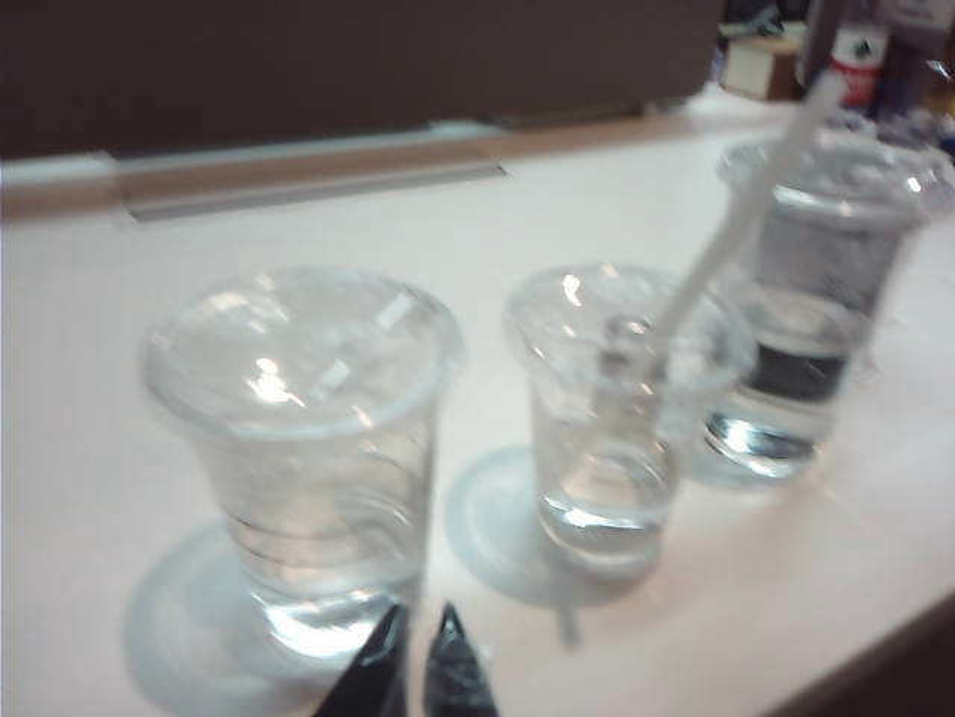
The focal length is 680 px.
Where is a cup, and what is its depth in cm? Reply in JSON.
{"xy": [303, 380], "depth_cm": 20.1}
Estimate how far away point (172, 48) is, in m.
0.653
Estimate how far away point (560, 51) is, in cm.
85.8
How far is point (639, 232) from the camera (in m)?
0.629
